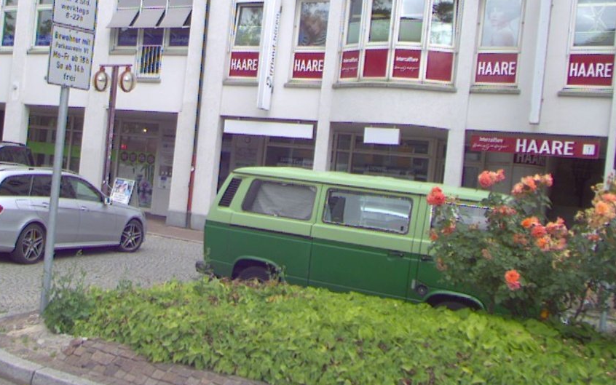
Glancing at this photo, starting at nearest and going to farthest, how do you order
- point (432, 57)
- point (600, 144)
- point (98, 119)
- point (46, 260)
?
point (46, 260) < point (600, 144) < point (432, 57) < point (98, 119)

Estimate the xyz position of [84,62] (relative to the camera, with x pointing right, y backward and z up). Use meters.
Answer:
(-1.94, -6.05, 1.10)

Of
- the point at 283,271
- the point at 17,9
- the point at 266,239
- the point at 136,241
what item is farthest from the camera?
the point at 17,9

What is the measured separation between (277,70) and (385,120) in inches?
130

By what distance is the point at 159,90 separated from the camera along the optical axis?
19.9 meters

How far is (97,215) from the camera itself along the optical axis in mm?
12465

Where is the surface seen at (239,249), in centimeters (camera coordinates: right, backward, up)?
(-92, -948, -73)

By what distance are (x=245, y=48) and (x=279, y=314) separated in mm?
14115

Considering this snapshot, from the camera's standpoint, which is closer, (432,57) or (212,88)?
(432,57)

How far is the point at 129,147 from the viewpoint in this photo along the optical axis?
28958 mm

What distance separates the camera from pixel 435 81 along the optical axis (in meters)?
17.2

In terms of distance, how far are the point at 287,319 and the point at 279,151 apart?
1875cm

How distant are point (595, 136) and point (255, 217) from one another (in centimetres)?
947

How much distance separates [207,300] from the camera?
21.3 feet

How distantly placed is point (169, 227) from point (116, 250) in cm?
574

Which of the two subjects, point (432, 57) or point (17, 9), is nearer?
point (432, 57)

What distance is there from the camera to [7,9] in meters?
22.2

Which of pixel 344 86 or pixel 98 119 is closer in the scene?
pixel 344 86

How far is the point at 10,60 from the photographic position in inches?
863

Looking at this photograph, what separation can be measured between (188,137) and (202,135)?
448mm

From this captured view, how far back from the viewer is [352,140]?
814 inches

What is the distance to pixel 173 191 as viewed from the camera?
1956 cm

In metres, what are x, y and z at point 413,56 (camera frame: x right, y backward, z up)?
(2.35, -17.20, 3.01)
